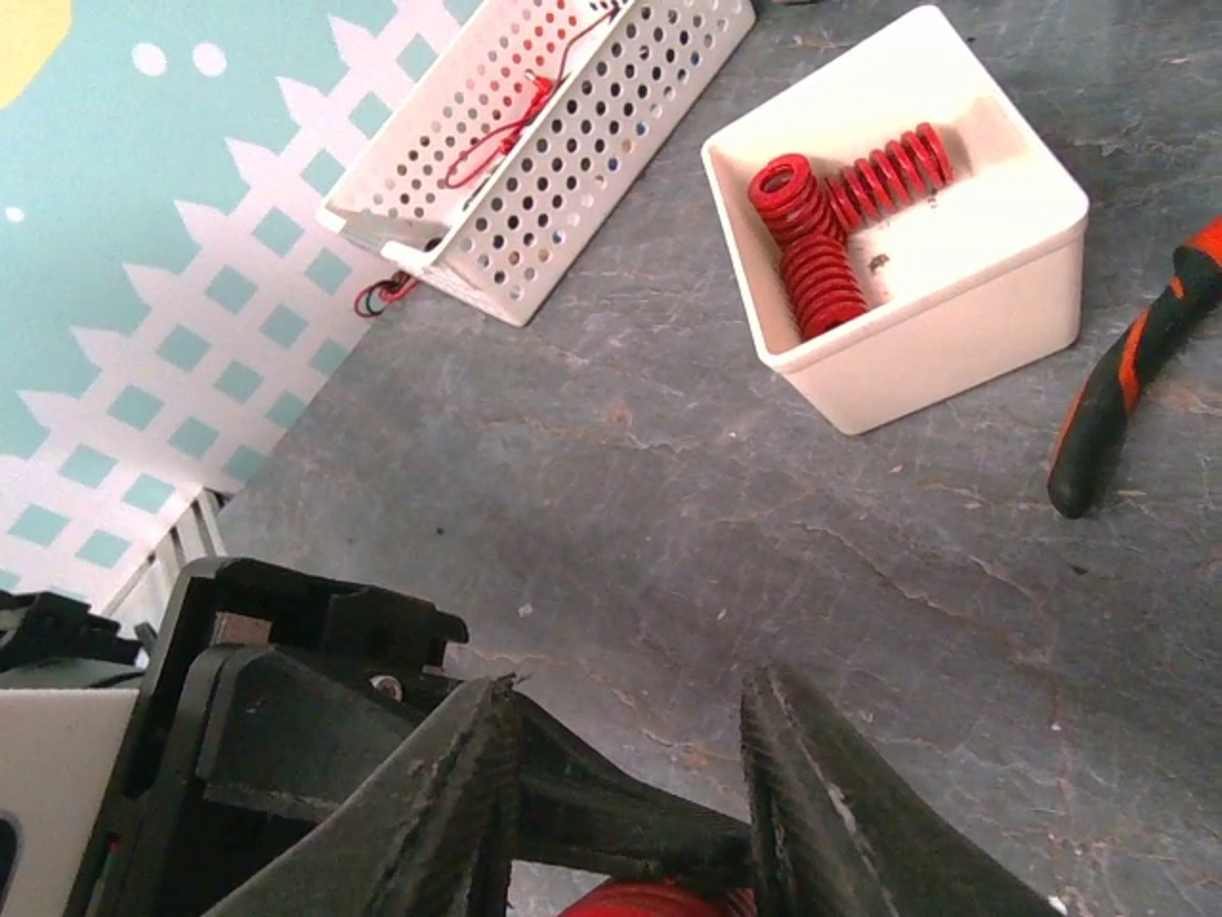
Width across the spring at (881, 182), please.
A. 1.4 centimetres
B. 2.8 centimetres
B
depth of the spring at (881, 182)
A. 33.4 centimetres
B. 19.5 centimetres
A
